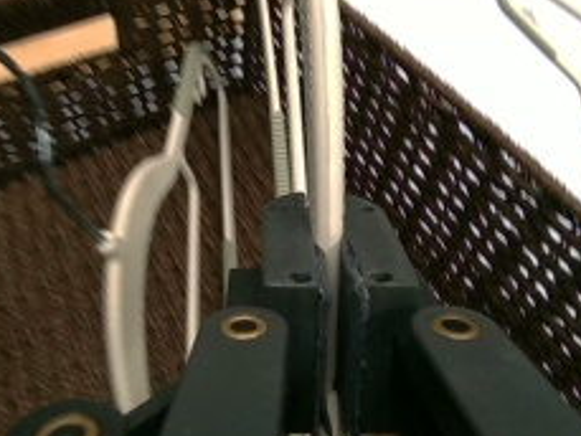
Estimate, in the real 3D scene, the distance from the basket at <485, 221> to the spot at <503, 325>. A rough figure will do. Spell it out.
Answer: Fifty-seven millimetres.
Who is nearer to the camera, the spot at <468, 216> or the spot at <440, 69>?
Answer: The spot at <468, 216>.
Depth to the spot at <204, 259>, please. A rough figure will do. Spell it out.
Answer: Three hundred fifteen millimetres.
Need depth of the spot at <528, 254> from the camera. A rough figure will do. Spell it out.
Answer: Two hundred forty-two millimetres.
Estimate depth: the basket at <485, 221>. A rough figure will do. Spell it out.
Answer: Two hundred fifty-seven millimetres.
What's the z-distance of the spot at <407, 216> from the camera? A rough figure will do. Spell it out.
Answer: Three hundred ten millimetres.
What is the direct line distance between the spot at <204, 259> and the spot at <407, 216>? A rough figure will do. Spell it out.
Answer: One hundred seventeen millimetres.
